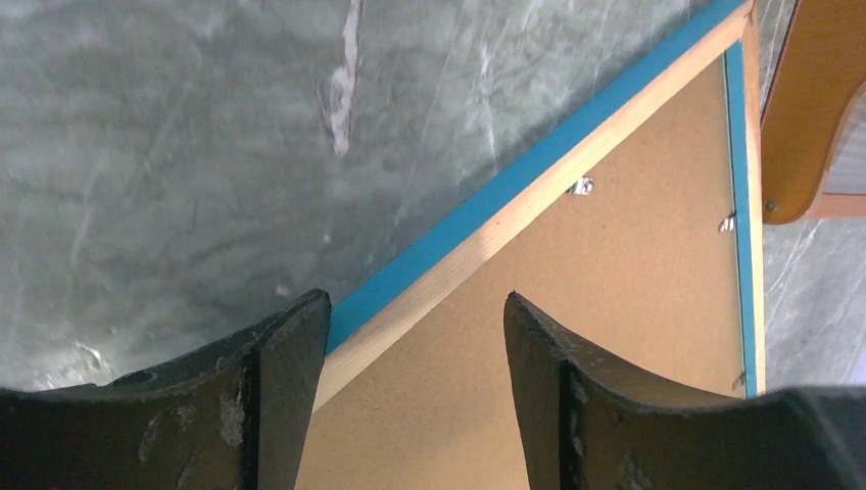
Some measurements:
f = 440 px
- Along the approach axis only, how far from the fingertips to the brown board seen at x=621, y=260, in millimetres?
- 64 millimetres
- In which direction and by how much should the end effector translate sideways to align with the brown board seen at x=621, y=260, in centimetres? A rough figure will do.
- 11 centimetres right
